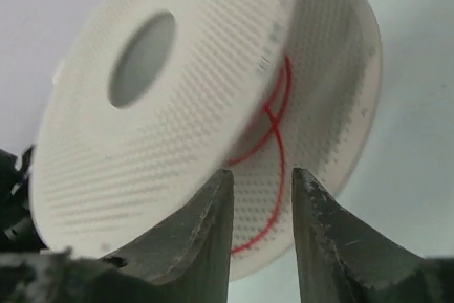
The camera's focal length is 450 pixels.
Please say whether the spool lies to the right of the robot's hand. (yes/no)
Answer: No.
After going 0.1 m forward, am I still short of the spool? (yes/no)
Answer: No.
